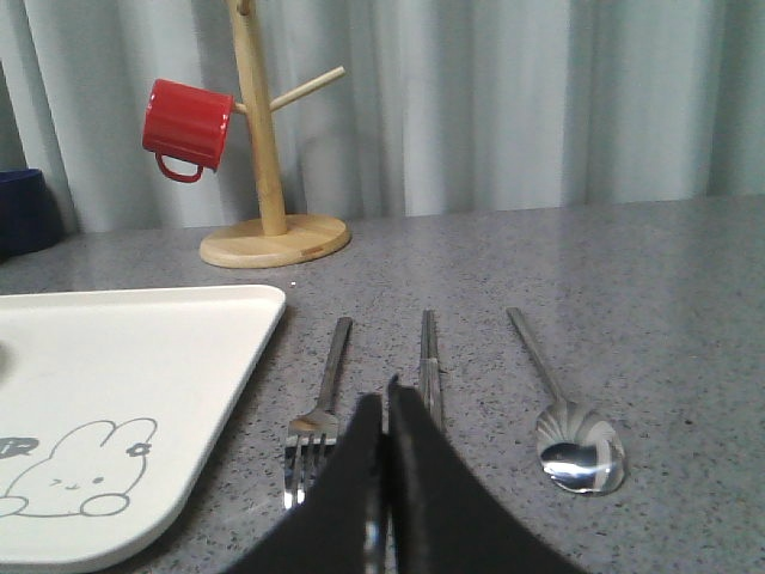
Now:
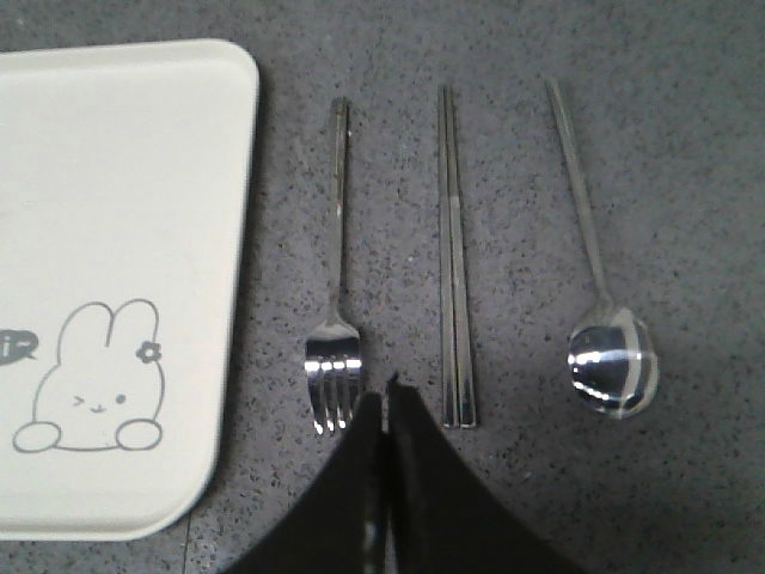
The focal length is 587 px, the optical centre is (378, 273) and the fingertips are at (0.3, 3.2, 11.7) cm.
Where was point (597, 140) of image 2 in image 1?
[549, 336]
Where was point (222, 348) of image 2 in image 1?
[207, 443]
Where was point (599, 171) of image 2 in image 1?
[553, 351]
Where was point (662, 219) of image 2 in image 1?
[612, 374]
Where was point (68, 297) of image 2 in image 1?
[80, 417]
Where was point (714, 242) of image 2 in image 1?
[660, 386]
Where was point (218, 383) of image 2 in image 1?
[194, 464]
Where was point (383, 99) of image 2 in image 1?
[379, 319]
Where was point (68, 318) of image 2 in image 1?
[73, 430]
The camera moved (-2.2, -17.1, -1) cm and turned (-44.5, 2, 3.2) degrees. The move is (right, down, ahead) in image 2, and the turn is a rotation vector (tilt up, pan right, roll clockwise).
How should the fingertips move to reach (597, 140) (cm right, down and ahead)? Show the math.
Match in image 1: (549, 336)
Lens distortion: small
Without the rotation = (549, 336) rotated by (44.5, -2, -3.2) degrees = (558, -203)
Parallax in y = -203 - 140 = -343 px
Pixels from centre = -203 - 273 = -476 px
Depth = (focal length · move down - pixels from centre · move ahead) / parallax = (587 · (-17.1) - (-476) · (-1)) / (-343) = (-10037.7 - 476) / (-343) = -10513.7 / (-343) = 30.7 cm
Right of the camera = (x - centre x) · depth / focal length = (597 - 378) · 30.7 / 587 = 11.5 cm
Down from the camera = (y - centre y) · depth / focal length = (140 - 273) · 30.7 / 587 = -7.0 cm
Offset = (right, down, depth) - fingertips = (11.5, -7.0, 30.7) - (0.3, 3.2, 11.7) = (11.2, -10.2, 19.0) cm
Between the fingers? no
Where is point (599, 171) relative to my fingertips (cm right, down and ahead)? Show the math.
Match in image 1: (553, 351)
Lens distortion: small
Without the rotation = (553, 351) rotated by (44.5, -2, -3.2) degrees = (560, -179)
Parallax in y = -179 - 171 = -350 px
Pixels from centre = -179 - 273 = -452 px
Depth = (focal length · move down - pixels from centre · move ahead) / parallax = (587 · (-17.1) - (-452) · (-1)) / (-350) = (-10037.7 - 452) / (-350) = -10489.7 / (-350) = 30.0 cm
Right of the camera = (x - centre x) · depth / focal length = (599 - 378) · 30.0 / 587 = 11.3 cm
Down from the camera = (y - centre y) · depth / focal length = (171 - 273) · 30.0 / 587 = -5.2 cm
Offset = (right, down, depth) - fingertips = (11.3, -5.2, 30.0) - (0.3, 3.2, 11.7) = (11.0, -8.4, 18.3) cm
Between the fingers? no
